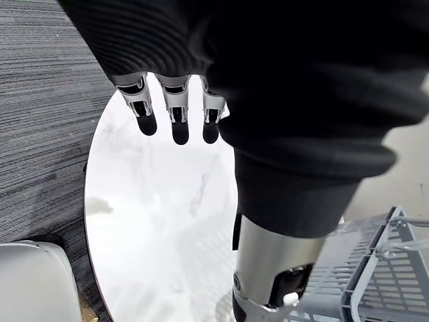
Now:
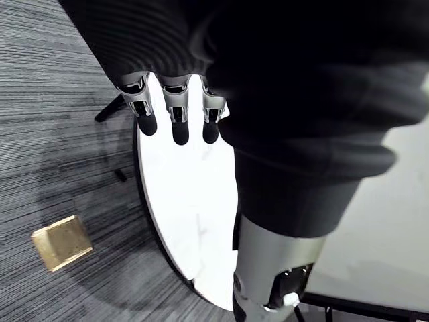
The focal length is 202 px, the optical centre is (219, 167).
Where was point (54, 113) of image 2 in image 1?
[34, 177]
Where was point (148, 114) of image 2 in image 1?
on the gripper
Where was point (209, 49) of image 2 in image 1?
on the gripper
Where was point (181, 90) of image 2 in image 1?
on the gripper
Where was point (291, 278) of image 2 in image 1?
on the gripper
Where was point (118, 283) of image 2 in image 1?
out of view
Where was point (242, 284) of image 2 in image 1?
on the gripper
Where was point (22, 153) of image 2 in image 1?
[4, 231]
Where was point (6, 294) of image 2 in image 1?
out of view
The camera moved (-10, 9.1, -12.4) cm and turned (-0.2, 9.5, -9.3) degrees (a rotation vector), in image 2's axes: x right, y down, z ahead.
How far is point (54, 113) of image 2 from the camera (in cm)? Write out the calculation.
Same point in image 1: (34, 177)
Lens distortion: small
Without the rotation = (34, 177) rotated by (0.2, -9.5, 9.3) degrees = (-38, 139)
Parallax in x = -38 - 54 = -92 px
Pixels from centre = -38 - 219 = -257 px
Depth = (focal length * move right - pixels from centre * move ahead) / parallax = (202 * (-10) - (-257) * (-12.4)) / (-92) = (-2020 - 3186.8) / (-92) = -5206.8 / (-92) = 56.6 cm
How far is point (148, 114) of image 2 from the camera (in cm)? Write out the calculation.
Same point in image 1: it moves with the camera, so can't triangulate
Depth: about 17.2 cm
